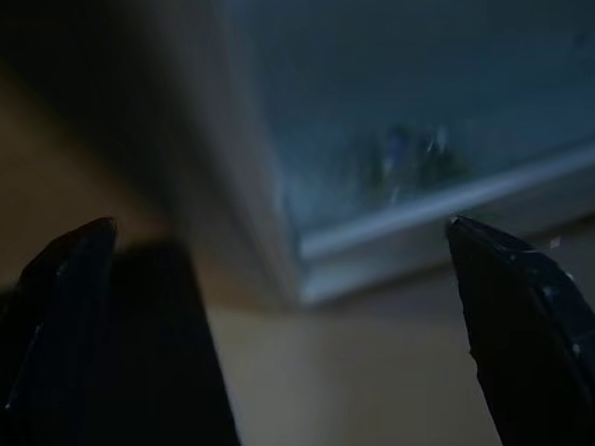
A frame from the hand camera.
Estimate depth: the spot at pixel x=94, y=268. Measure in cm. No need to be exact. 9
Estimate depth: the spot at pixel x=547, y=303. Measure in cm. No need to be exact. 8
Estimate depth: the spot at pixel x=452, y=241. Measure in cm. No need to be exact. 11
